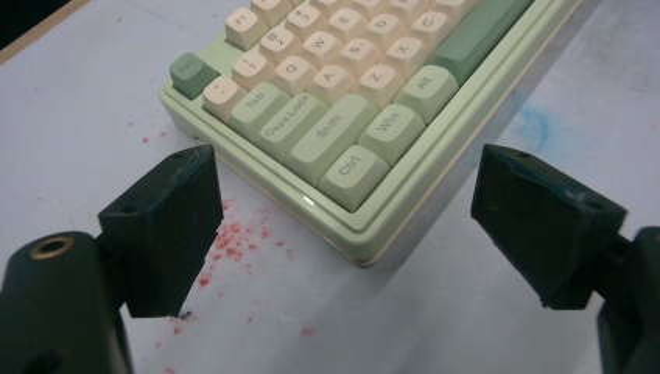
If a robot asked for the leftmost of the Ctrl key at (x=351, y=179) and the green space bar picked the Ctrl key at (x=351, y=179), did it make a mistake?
no
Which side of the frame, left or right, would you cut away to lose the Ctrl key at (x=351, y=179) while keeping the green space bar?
left
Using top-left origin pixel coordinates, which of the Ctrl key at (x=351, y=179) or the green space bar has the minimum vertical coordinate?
the green space bar
